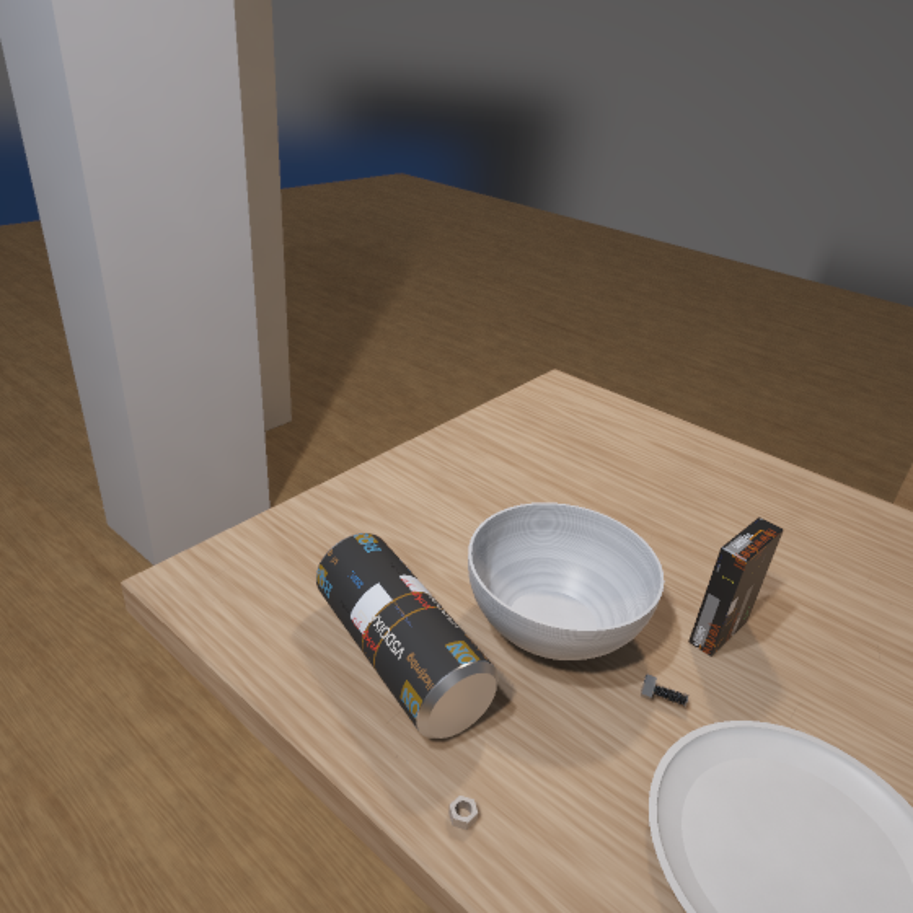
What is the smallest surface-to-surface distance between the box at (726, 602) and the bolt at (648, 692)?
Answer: 4.7 centimeters
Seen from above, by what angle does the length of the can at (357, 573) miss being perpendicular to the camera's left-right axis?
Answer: 37 deg
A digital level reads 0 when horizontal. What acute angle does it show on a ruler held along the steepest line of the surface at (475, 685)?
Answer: 90 deg
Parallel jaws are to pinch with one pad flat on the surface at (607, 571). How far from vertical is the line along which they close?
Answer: 55 deg
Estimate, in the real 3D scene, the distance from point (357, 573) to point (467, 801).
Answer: 14.3 centimeters
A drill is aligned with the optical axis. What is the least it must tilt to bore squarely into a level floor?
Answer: 58 deg
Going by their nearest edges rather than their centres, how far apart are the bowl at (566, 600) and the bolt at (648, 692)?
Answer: 2.2 centimeters
